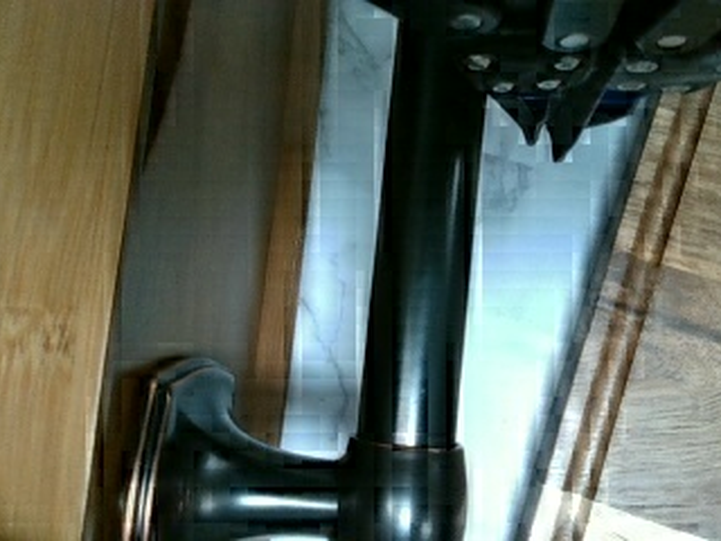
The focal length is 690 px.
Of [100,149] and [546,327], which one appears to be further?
[546,327]

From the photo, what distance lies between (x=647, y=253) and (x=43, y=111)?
0.170 meters

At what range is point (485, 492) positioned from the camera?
0.210 m

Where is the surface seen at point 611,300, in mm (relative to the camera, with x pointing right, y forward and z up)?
(77, 210, -9)

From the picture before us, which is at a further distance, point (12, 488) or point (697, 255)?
point (697, 255)

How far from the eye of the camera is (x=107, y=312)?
10.8 centimetres

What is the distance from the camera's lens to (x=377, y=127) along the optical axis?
230 millimetres

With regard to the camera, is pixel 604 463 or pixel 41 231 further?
pixel 604 463

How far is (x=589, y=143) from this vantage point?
0.217 meters

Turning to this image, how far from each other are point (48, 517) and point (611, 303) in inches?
6.45

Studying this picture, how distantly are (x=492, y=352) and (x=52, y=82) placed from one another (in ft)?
0.481

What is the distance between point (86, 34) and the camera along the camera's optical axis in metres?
0.111

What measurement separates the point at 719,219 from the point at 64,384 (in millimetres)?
186

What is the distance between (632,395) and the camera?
206mm

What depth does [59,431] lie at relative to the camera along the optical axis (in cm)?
10.5

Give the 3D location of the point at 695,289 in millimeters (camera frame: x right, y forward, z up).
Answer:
(102, 206, -6)

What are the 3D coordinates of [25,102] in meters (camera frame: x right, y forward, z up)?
(-0.051, 0.110, 0.025)

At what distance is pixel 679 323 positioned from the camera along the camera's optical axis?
0.206 metres

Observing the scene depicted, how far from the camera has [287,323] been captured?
0.223 metres

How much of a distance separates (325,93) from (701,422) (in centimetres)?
15.7

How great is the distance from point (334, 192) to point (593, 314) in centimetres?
9.1
